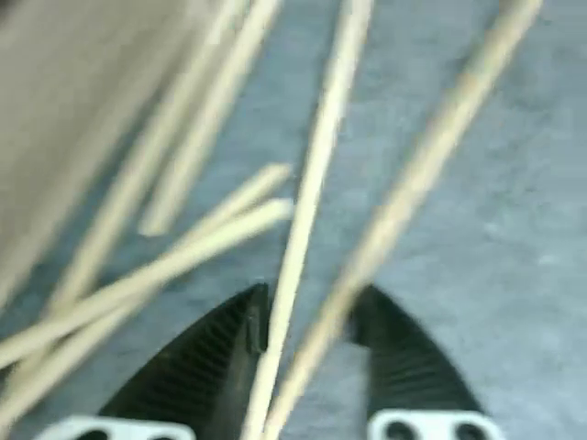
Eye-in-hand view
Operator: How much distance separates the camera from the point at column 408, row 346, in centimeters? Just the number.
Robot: 9.9
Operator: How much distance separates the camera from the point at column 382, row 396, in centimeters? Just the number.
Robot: 8.4
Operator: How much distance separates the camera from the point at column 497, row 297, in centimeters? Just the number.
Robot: 12.3
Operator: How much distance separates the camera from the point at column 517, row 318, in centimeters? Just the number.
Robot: 12.5
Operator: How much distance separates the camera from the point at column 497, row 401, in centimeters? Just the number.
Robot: 12.6
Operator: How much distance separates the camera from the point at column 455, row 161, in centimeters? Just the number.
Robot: 11.9
